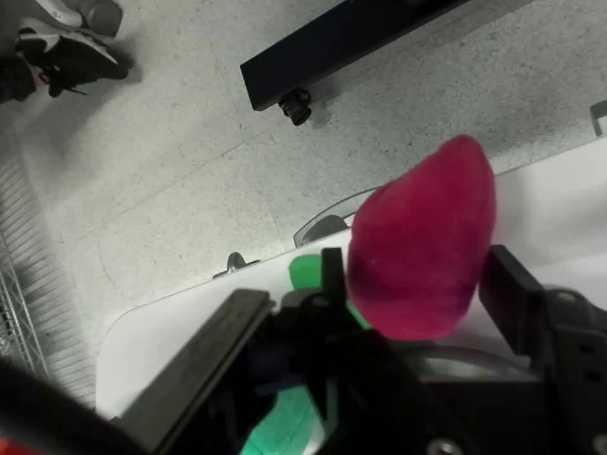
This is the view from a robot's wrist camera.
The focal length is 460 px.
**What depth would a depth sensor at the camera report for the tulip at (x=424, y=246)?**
Approximately 13.3 cm

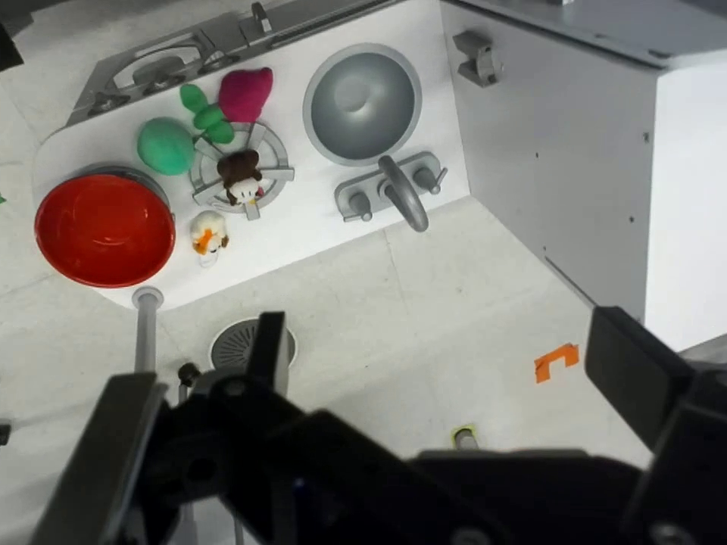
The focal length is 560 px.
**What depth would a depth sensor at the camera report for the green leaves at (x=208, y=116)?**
Approximately 66.2 cm

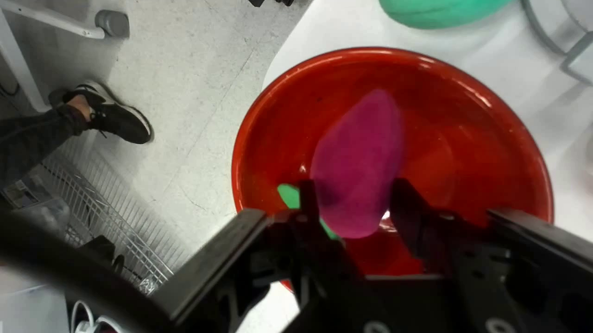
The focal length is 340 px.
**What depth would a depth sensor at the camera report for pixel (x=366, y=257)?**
Approximately 23.1 cm

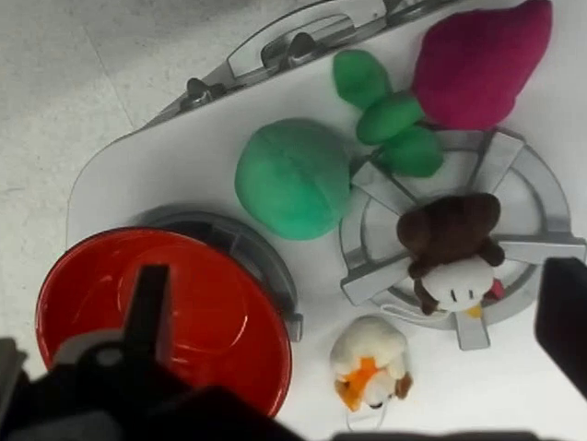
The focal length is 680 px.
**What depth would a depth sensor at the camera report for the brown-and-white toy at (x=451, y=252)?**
Approximately 37.5 cm

